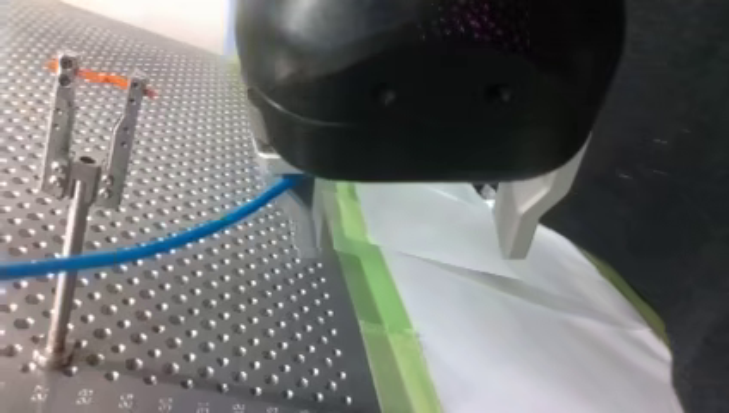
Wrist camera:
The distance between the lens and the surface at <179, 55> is 29.3 in.
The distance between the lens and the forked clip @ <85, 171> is 8.8 in.
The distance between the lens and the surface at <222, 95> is 27.2 in.
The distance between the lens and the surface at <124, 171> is 9.0 in.
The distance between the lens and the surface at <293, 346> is 14.2 in.
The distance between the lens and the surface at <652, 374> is 22.2 in.
